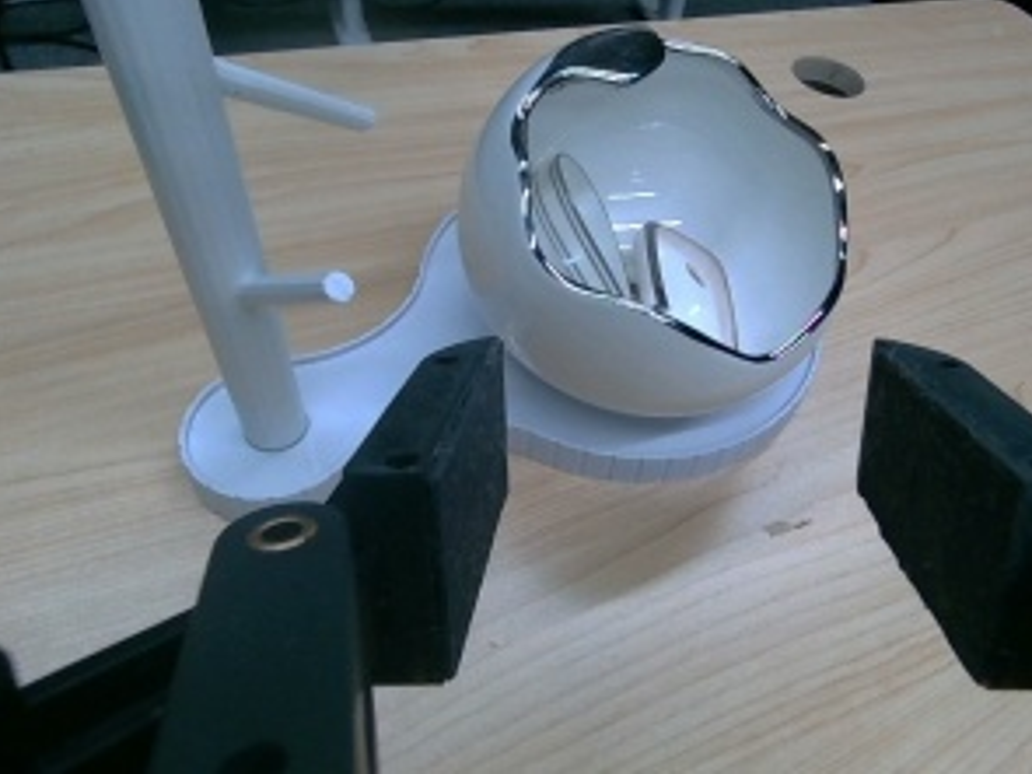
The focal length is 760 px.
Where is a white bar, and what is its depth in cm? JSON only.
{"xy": [253, 85], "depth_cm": 17.5}
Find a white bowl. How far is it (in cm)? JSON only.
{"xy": [655, 232], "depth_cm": 29.9}
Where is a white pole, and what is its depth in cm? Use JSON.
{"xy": [218, 260], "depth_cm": 18.7}
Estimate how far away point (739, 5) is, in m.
2.08
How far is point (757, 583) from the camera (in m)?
0.26
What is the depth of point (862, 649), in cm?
24.8
